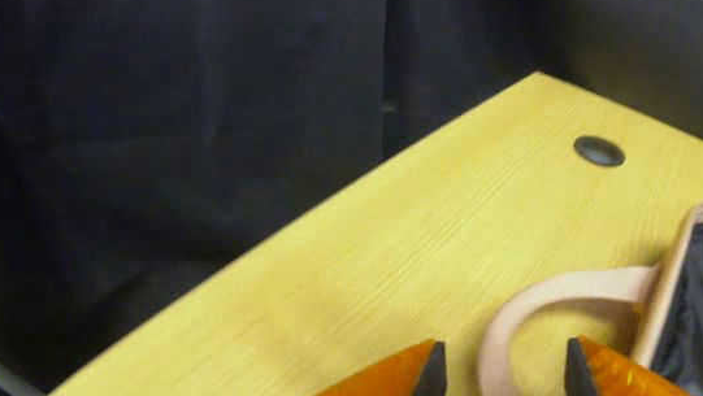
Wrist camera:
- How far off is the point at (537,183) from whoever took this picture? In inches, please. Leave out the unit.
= 11.6
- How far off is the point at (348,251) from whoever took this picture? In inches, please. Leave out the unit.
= 9.8
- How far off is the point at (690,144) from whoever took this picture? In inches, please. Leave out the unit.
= 13.0
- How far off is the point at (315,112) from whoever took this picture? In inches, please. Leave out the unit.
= 19.0
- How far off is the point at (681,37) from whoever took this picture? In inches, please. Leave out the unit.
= 11.6
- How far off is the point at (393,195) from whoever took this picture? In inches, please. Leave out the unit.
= 11.3
